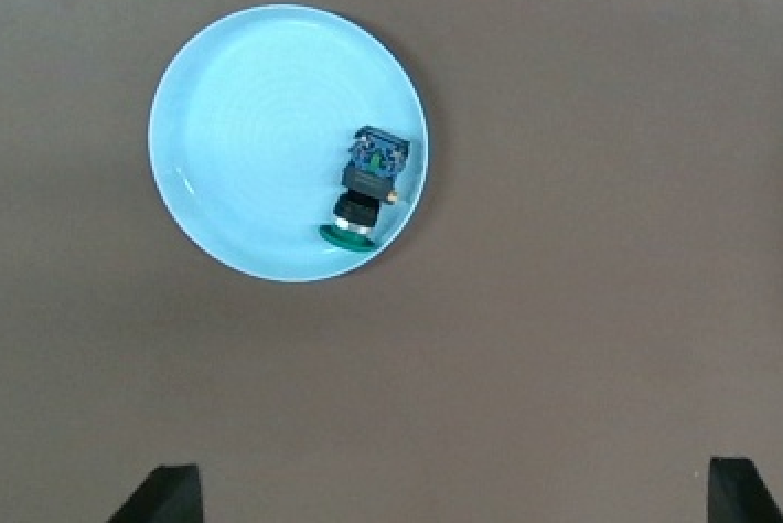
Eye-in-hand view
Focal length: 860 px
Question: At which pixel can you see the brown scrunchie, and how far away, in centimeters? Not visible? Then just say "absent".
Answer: absent

Question: If I'm looking through this camera, how far away is the small green-topped switch? In centimeters, please. Digits only. Not visible? Then just say "absent".
Answer: 55.1

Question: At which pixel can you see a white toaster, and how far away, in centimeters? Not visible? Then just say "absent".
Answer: absent

